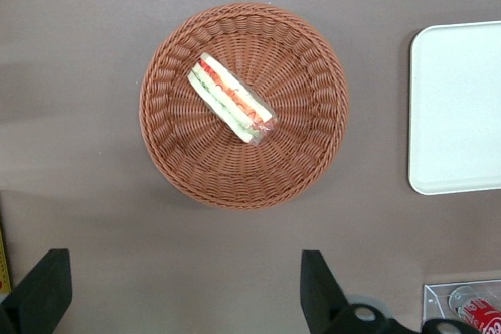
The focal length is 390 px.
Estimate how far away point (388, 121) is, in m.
0.610
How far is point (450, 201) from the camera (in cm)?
63.8
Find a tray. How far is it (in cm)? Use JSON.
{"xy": [478, 105], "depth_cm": 60.7}
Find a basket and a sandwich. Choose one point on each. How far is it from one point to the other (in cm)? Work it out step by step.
Basket: at (176, 157), depth ~ 58.5 cm
Sandwich: at (229, 101), depth ~ 50.0 cm
Difference across the image ~ 10.9 cm
Depth difference = 58.5 - 50.0 = 8.5 cm
Total distance = sqrt(difference across the image**2 + depth difference**2) = sqrt(10.9**2 + 8.5**2) = 13.8 cm
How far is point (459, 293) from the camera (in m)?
0.665
